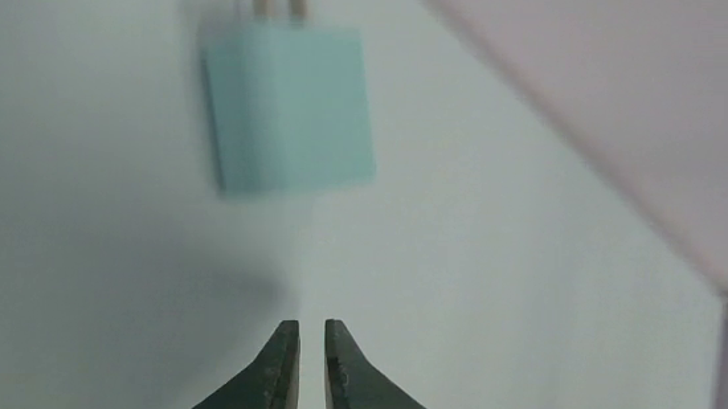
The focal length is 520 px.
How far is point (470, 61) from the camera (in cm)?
20.0
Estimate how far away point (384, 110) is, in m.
0.171
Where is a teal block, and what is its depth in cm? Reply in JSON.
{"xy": [286, 82], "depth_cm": 12.6}
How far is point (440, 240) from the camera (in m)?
0.197
